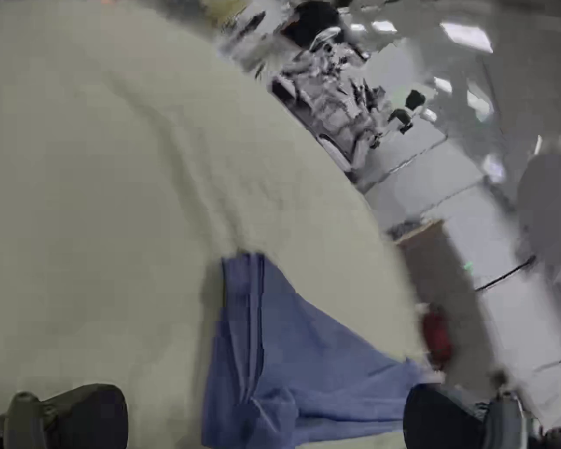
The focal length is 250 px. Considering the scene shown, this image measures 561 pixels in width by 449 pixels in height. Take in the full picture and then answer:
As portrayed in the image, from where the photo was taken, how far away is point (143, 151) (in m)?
0.220

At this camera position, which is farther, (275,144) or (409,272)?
(409,272)

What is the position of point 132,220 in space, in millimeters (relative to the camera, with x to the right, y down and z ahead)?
(-115, -7, 172)

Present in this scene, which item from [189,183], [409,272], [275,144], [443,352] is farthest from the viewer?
[409,272]

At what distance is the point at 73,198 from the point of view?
0.138 m

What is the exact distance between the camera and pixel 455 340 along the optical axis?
2.953 feet

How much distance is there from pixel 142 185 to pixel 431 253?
1.496m

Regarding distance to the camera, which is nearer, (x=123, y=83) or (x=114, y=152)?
(x=114, y=152)

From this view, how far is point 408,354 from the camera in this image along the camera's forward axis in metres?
0.663

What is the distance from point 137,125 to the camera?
231 mm

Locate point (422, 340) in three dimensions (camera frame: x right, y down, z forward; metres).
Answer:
(0.638, 0.482, 0.890)

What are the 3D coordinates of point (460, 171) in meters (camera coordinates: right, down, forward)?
(2.272, -0.770, 2.592)

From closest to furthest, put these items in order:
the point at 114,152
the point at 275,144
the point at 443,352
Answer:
the point at 114,152, the point at 275,144, the point at 443,352

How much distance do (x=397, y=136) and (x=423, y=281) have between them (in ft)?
10.885

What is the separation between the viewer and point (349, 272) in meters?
0.488

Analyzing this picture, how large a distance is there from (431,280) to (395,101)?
80.70 inches

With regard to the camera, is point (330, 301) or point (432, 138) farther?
point (432, 138)

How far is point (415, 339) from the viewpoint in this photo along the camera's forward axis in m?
0.840

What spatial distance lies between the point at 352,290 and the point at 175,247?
36.7cm

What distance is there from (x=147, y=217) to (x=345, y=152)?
2932 mm

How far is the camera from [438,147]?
303.2 cm

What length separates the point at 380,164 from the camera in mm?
3691

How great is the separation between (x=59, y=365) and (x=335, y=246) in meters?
0.470
